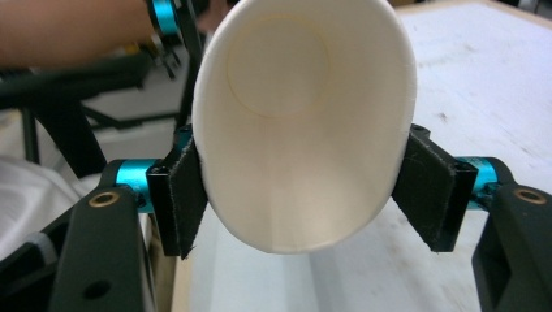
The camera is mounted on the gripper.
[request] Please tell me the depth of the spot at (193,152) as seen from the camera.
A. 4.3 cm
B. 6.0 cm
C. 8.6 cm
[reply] C.
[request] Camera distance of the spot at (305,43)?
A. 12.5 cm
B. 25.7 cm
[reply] A.
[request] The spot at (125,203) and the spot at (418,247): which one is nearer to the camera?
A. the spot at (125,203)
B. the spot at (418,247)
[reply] A.
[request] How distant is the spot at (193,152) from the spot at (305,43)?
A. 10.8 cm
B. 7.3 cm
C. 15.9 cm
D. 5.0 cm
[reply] B.
